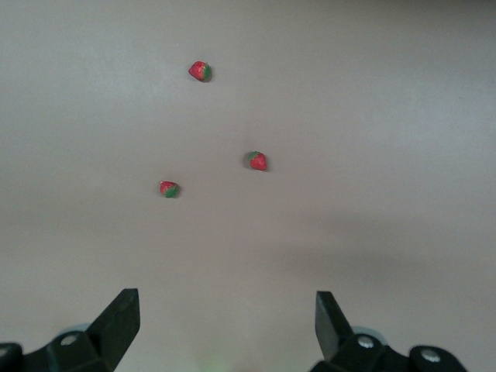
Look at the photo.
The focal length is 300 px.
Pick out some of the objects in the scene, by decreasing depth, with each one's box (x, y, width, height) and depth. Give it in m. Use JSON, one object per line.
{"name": "red strawberry", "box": [160, 181, 19, 17], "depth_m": 0.571}
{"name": "red strawberry", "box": [248, 151, 19, 19], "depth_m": 0.557}
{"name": "red strawberry", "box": [188, 61, 24, 20], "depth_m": 0.525}

